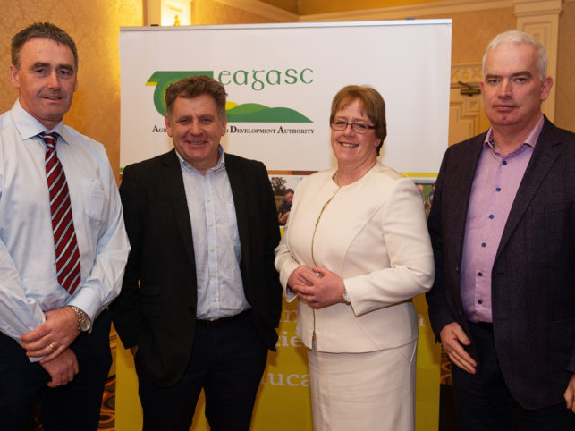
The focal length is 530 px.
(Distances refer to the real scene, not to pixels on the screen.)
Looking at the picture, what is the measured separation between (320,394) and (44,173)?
1262mm

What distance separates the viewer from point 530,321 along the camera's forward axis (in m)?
1.77

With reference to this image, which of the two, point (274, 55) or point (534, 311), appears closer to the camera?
point (534, 311)

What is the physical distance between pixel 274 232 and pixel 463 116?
486 centimetres

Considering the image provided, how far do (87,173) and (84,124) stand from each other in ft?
8.64

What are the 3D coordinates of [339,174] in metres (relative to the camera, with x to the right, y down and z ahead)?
(0.20, -0.16, 2.09)

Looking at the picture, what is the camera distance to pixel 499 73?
187 cm

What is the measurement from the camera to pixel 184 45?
3.16 metres

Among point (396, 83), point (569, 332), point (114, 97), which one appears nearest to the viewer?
point (569, 332)

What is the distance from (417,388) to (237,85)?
6.72 ft

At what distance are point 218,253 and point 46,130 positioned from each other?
0.76 m

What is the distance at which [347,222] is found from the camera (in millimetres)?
1908

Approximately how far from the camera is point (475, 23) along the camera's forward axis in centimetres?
624

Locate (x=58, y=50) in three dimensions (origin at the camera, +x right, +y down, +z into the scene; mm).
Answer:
(-772, -556, 1796)

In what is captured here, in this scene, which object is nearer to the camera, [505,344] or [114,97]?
[505,344]

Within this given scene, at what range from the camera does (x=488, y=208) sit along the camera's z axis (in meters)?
1.89

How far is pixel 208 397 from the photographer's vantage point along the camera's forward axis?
2201 millimetres

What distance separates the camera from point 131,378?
10.3 feet

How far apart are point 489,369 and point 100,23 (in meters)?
3.93

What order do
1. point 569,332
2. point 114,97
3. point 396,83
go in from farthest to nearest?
point 114,97
point 396,83
point 569,332

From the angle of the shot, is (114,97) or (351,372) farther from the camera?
(114,97)

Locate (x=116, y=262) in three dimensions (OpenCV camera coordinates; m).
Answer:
(-0.62, 0.17, 1.93)

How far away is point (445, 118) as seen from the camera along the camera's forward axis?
2.96 m
